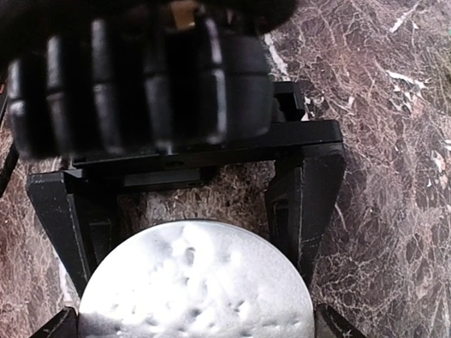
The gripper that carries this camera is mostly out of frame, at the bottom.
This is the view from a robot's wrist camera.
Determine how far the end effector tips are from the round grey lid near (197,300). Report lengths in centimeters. roughly 1.4 centimeters
